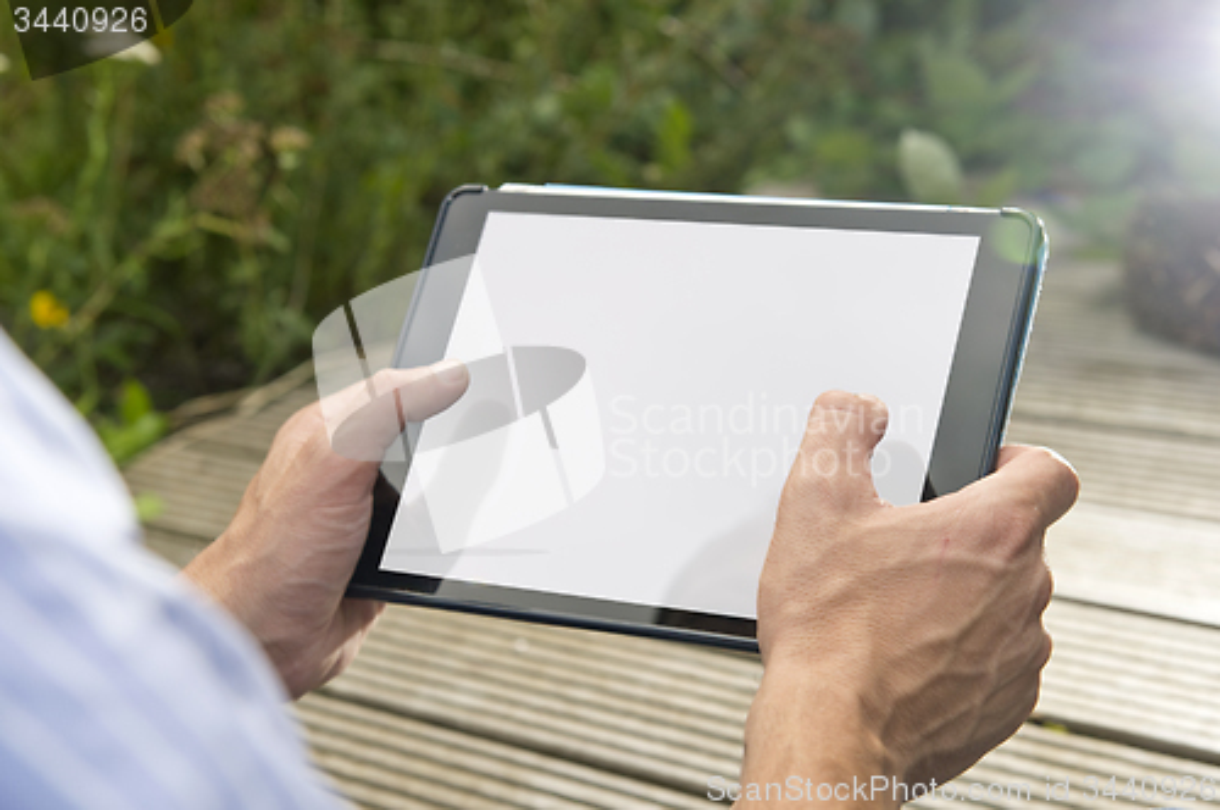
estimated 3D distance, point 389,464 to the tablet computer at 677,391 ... 0.10m
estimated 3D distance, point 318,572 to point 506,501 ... 0.07m
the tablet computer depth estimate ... 0.54m
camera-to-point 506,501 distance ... 0.55m
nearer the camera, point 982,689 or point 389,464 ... point 982,689
